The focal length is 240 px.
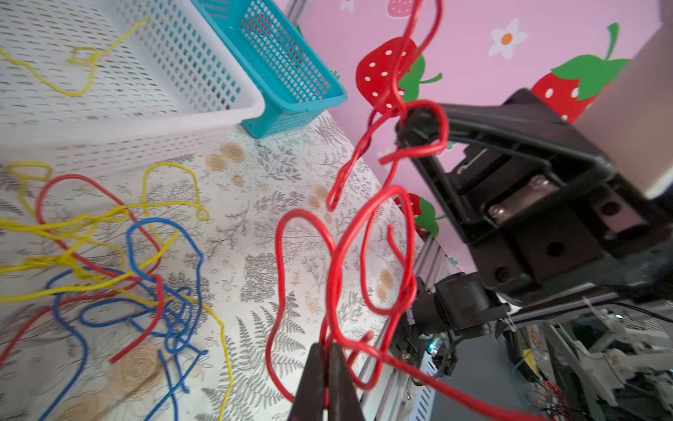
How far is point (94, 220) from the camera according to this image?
225 millimetres

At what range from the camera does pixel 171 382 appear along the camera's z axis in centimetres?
20.9

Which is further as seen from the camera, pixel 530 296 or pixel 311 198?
pixel 311 198

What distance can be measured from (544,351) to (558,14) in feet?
2.954

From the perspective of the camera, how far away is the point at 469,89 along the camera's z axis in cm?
53.6

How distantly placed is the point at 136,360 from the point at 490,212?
288 millimetres

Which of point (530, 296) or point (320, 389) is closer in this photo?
point (320, 389)

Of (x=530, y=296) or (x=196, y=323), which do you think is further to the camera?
(x=196, y=323)

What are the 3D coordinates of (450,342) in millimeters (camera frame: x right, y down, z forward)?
(246, 225, 468)

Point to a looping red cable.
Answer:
(336,253)

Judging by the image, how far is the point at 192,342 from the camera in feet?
0.765

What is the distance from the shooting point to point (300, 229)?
0.391 meters

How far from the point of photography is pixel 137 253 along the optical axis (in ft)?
0.788

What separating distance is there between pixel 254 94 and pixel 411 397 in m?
0.469

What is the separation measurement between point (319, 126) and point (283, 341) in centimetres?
48.2

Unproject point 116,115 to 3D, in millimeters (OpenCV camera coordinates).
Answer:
(-258, -121, 289)

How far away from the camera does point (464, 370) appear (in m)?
0.476

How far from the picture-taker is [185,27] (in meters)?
0.321
